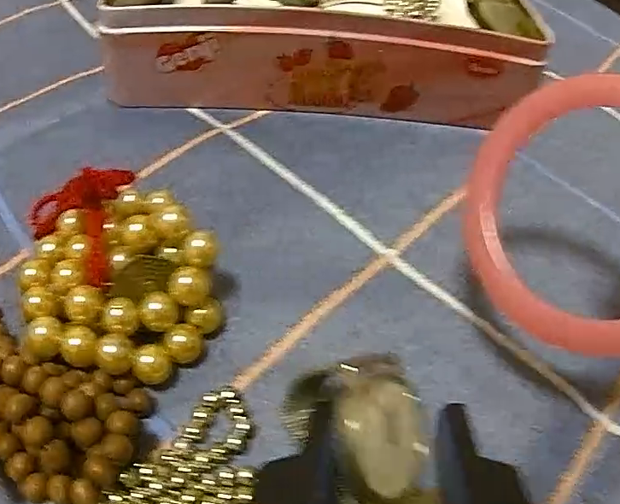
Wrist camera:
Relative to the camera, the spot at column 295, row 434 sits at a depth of 13.3 centimetres.
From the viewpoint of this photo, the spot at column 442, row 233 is 18.3 centimetres away.
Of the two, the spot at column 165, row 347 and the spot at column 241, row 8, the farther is the spot at column 241, row 8.
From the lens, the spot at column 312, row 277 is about 16.6 centimetres away.
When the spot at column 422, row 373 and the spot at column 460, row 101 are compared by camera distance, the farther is the spot at column 460, row 101.
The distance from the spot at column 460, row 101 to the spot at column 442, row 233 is 7.2 centimetres.
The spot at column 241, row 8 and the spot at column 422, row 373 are 15.0 centimetres apart.
